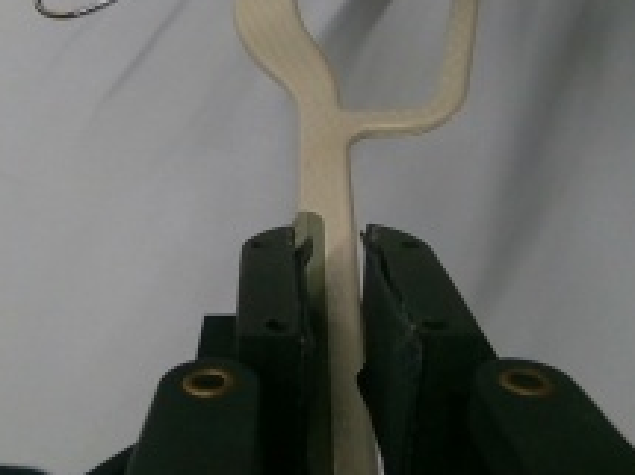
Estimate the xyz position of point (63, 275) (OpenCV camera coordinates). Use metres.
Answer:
(-0.095, 0.014, 0.233)

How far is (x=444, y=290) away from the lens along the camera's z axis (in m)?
0.085

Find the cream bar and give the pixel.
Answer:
(326, 81)

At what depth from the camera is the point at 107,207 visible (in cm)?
24.0

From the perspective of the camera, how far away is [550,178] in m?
0.194

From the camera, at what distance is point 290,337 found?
0.251ft

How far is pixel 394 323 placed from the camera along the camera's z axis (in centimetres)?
8.3

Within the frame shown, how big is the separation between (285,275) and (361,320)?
0.046 ft

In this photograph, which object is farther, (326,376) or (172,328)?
(172,328)

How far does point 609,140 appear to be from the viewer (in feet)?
0.635

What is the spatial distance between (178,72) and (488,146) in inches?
5.04

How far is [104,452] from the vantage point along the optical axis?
7.84 inches

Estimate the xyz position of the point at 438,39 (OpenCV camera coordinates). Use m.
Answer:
(0.041, -0.068, 0.225)

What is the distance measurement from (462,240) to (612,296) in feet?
0.140

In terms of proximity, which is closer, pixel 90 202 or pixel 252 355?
pixel 252 355

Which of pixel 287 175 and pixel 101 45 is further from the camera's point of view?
pixel 101 45

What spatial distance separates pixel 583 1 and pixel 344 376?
0.177m

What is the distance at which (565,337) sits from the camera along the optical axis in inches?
6.87
